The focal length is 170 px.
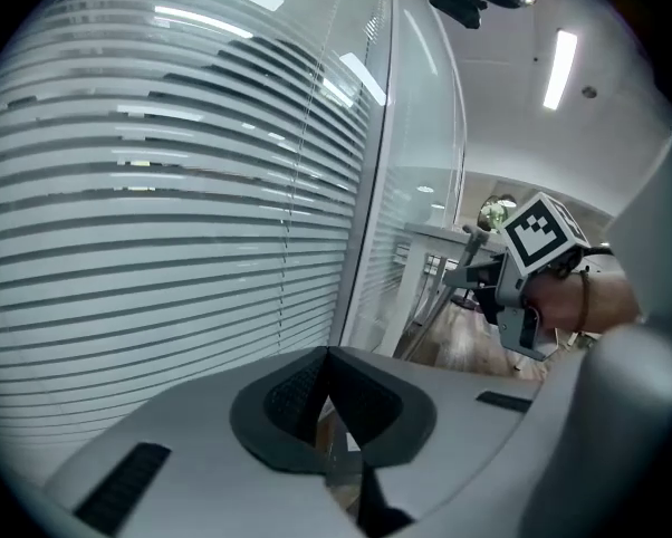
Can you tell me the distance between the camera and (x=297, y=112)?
16.9 centimetres

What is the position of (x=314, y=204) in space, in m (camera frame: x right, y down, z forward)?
(-0.033, -0.097, 0.244)

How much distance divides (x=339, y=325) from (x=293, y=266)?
207 mm

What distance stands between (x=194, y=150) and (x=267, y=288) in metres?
0.19

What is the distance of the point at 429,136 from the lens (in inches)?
21.12

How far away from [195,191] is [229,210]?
0.04 metres

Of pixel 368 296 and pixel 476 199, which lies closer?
pixel 368 296

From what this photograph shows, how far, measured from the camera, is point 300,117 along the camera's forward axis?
176 millimetres

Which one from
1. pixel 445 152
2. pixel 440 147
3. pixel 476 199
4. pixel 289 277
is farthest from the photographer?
pixel 476 199

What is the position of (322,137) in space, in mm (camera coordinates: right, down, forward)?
(-19, -195, 211)

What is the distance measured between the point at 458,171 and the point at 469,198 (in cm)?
162.0

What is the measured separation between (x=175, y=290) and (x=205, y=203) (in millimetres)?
98

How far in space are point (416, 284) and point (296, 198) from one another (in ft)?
1.44

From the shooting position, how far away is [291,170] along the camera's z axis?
198mm

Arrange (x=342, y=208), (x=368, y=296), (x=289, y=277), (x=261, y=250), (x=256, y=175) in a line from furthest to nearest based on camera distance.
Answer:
(x=368, y=296) → (x=342, y=208) → (x=289, y=277) → (x=261, y=250) → (x=256, y=175)

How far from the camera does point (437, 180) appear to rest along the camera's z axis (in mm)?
756

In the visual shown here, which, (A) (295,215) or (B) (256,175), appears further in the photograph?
(A) (295,215)

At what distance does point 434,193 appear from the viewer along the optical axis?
30.59 inches

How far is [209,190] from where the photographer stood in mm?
136

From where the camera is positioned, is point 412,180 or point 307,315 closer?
point 307,315

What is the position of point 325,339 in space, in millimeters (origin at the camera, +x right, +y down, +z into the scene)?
(-25, 173, 393)

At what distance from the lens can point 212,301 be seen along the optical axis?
172 millimetres

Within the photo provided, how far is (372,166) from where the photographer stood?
0.984ft
